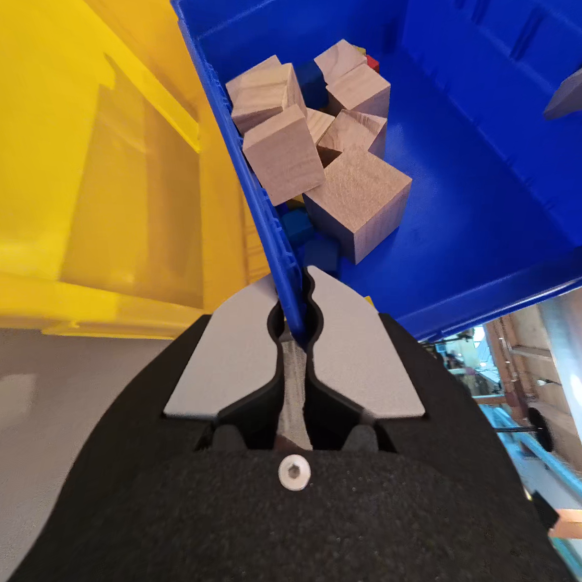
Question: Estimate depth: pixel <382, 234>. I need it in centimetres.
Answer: Somewhere near 19.2 centimetres.

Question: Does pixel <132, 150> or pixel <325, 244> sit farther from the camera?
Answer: Pixel <132, 150> is more distant.

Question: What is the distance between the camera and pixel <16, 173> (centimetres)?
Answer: The camera is 14.7 centimetres from pixel <16, 173>.

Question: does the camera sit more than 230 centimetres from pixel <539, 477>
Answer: yes

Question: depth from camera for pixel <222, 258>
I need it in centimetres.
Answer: That's 25.3 centimetres.

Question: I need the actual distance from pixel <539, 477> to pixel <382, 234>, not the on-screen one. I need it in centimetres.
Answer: About 638.7 centimetres.

